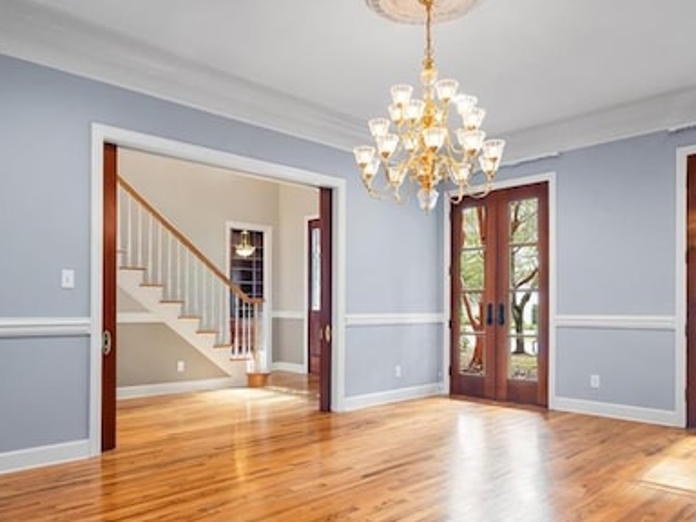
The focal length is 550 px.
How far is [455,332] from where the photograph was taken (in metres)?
6.66

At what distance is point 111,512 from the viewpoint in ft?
8.90

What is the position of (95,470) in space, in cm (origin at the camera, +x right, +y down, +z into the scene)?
(-166, 137, 342)

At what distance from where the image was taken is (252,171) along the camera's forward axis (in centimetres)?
494

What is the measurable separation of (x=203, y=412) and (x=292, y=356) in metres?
3.89

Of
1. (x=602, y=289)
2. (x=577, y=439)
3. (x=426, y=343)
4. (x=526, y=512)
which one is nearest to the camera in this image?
(x=526, y=512)

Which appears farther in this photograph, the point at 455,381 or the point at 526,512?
the point at 455,381

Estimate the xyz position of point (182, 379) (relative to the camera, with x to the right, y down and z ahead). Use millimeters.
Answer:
(-2117, 1519, 6783)

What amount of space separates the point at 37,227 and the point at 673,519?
410 centimetres

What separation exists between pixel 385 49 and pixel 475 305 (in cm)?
340

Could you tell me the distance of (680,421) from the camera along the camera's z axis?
16.1 feet

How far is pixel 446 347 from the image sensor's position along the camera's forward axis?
6672mm

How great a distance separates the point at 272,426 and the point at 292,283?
4802 millimetres

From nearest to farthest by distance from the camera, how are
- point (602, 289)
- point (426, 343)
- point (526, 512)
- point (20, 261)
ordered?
1. point (526, 512)
2. point (20, 261)
3. point (602, 289)
4. point (426, 343)

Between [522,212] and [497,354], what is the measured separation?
1.60 metres

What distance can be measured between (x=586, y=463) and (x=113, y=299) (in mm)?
3577

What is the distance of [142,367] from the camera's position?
21.1ft

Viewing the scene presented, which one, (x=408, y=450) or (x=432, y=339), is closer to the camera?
(x=408, y=450)

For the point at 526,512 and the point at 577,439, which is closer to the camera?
the point at 526,512

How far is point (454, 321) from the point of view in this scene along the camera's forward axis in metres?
6.68

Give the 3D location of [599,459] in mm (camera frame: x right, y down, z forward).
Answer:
(1758, 1404, 3854)

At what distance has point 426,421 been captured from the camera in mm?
5051

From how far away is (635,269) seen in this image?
533cm
